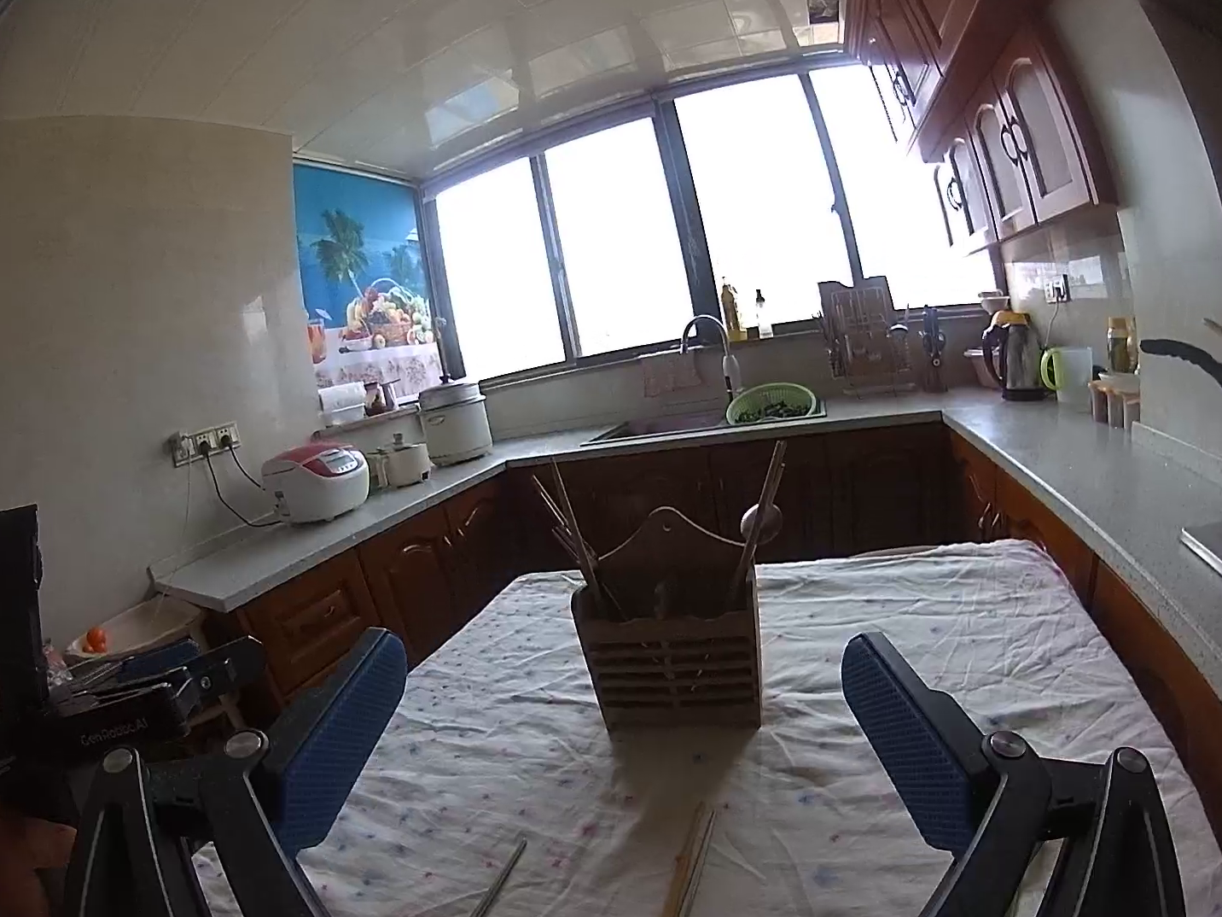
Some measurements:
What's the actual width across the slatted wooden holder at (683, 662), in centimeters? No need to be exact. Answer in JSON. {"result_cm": 15}
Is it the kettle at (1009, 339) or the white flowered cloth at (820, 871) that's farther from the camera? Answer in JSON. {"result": "kettle"}
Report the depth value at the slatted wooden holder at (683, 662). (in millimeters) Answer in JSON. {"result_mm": 411}
